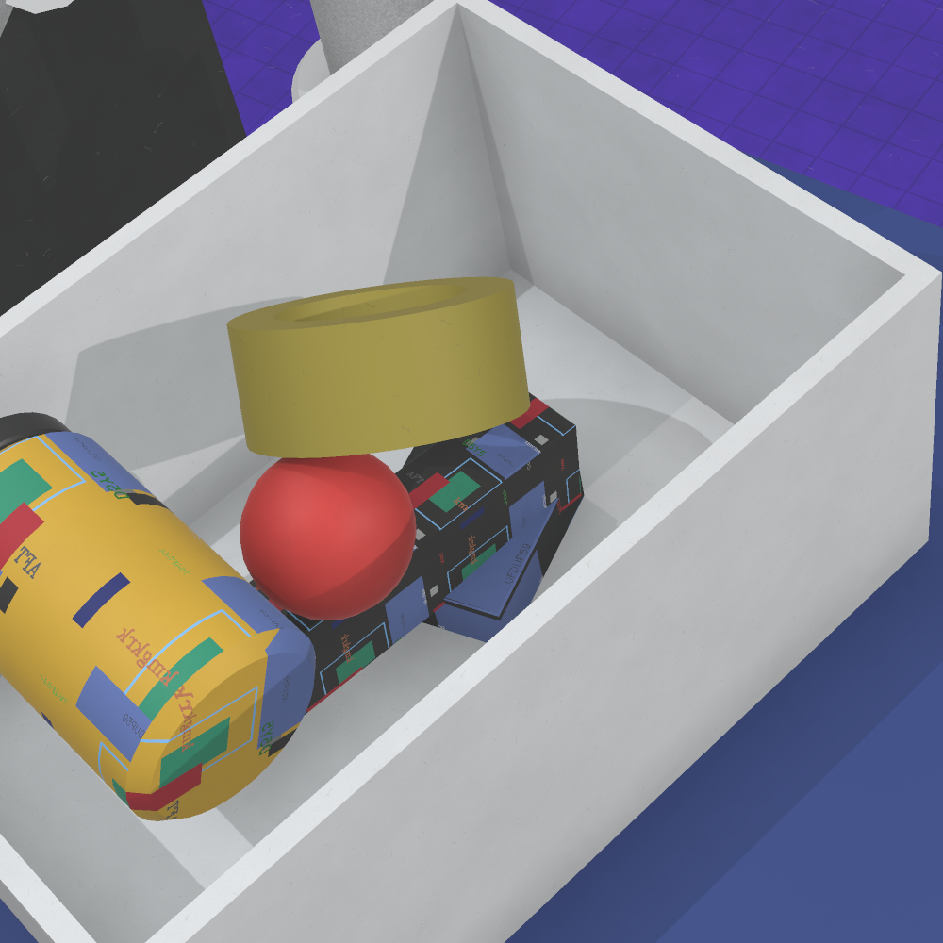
Seen from the camera, pixel (703, 30) lies at a depth of 2079 mm.
A straight line from pixel (703, 30) to pixel (574, 40) would be 134 mm long.
The depth of pixel (313, 435) is 735 mm.
Pixel (275, 583) is at a depth of 746 mm.
From the camera's viewpoint, the closer of pixel (212, 99) and pixel (574, 40) is pixel (212, 99).
